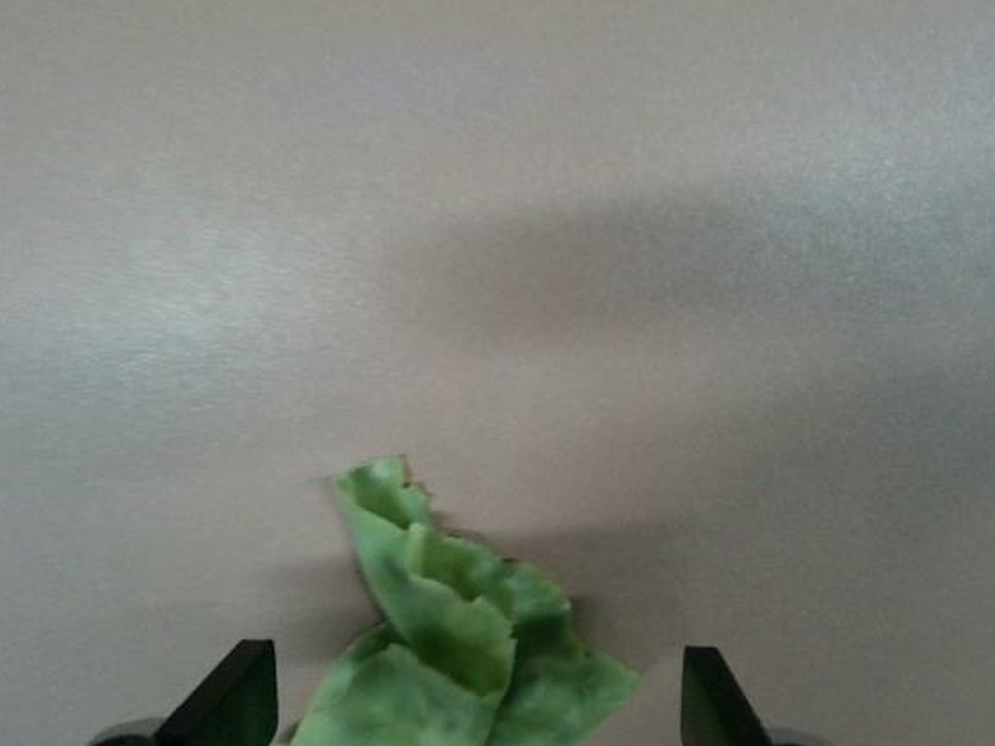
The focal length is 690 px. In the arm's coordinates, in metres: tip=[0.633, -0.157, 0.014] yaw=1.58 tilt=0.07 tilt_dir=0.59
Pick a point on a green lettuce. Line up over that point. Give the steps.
Green lettuce: pixel (447, 697)
Going straight down, the gripper lands at: (480, 679)
Gap right in the image ≈ -0.007 m
Gap up in the image ≈ -0.002 m
Image right, in the arm's axes = (cos(yaw), sin(yaw)) = (cos(1.58), sin(1.58)) = (-0.009, 1.000)
Image up, in the arm's axes = (-sin(yaw), cos(yaw)) = (-1.000, -0.009)
Move = gap right * image right + gap up * image up = -0.007 * (-0.009, 1.000) + (-0.002) * (-1.000, -0.009) = (0.002, -0.007) m
Goal = tip + move = (0.633, -0.157) + (0.002, -0.007) = (0.635, -0.164) m
Length of the move = sqrt(0.002^2 + (-0.007)^2) = 0.007 m
Lined up before the move (within 0.02 m)? 0.007 < 0.02, so yes
